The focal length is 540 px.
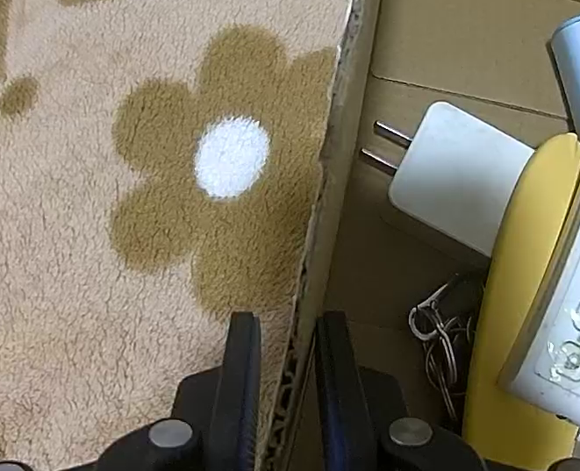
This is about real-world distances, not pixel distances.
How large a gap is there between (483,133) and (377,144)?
0.141ft

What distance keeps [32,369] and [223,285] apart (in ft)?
0.29

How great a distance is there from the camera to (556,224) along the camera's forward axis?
161 mm

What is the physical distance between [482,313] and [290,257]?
72mm

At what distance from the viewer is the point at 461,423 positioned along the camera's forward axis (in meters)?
0.17

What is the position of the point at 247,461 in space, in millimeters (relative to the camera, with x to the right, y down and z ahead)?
(-6, 35, 78)

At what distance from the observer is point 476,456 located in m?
0.07

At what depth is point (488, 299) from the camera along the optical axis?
16.6 cm

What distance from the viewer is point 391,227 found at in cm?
19.7

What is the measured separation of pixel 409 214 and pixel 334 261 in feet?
0.11

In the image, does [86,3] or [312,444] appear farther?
[86,3]

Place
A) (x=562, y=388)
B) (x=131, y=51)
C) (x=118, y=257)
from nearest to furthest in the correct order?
(x=562, y=388), (x=118, y=257), (x=131, y=51)

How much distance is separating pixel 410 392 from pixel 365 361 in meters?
0.02

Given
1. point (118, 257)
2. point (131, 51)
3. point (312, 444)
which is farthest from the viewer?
point (131, 51)

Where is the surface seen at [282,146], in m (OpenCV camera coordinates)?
(-0.003, -0.036, 0.215)

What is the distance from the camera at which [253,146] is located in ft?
0.71

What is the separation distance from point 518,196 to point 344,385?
0.349ft

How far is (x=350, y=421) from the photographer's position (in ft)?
0.27

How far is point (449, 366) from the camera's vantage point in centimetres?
17.6

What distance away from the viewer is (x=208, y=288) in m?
0.20

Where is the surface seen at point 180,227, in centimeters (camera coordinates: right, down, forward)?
(-4.3, -0.3, 20.9)

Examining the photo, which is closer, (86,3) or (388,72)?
(388,72)

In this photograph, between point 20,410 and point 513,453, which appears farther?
point 20,410
